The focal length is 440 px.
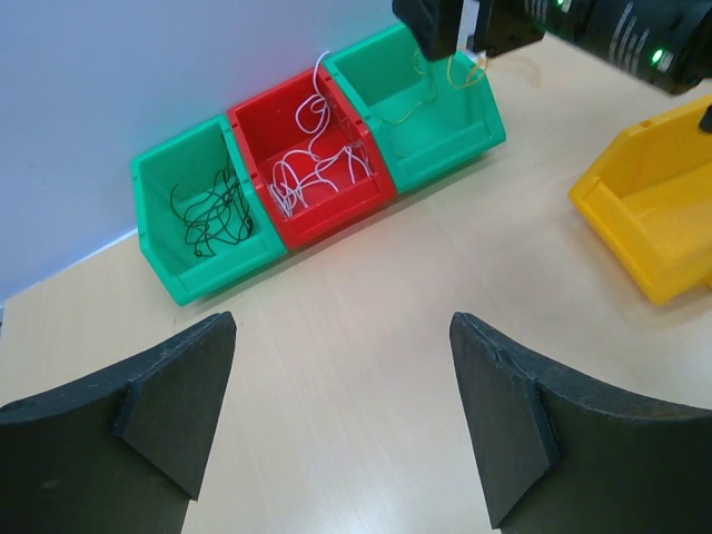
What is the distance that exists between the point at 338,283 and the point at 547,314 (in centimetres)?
18.8

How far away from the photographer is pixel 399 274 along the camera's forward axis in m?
0.409

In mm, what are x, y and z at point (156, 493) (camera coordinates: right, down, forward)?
(-45, 48, 95)

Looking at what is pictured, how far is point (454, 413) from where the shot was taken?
1.090 feet

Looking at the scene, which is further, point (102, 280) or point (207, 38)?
point (102, 280)

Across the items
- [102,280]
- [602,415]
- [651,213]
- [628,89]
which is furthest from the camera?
[102,280]

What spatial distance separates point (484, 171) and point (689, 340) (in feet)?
0.756

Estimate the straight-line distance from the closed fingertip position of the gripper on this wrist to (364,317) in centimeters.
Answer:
24.6

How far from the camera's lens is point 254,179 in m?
0.410

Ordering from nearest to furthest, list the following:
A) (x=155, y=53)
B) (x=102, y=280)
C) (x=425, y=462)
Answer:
(x=425, y=462), (x=155, y=53), (x=102, y=280)

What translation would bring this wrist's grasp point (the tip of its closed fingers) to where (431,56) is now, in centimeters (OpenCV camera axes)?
(5.2, -15.4, 12.5)

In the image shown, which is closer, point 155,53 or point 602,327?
point 602,327

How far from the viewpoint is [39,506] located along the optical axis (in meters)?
0.063

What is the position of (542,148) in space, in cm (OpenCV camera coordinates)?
(18.6, -12.7, 44.0)

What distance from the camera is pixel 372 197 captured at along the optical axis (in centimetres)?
42.1

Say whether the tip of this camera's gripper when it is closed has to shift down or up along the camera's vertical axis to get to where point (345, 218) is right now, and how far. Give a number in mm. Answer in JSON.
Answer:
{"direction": "up", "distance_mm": 69}

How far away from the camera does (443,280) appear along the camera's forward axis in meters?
0.393

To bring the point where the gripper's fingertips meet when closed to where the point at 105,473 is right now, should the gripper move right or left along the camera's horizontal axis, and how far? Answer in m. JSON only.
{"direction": "left", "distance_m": 0.039}

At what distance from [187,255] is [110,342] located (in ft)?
0.398

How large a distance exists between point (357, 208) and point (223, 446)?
0.244 m

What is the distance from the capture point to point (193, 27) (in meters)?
0.412

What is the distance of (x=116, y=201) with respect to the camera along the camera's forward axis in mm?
514

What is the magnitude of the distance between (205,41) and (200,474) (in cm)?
43.0

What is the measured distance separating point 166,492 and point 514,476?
7.9 centimetres

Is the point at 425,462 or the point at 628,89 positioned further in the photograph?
the point at 628,89

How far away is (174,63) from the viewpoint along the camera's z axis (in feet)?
1.409

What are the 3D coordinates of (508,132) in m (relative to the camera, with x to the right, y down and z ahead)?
(0.160, -0.150, 0.463)
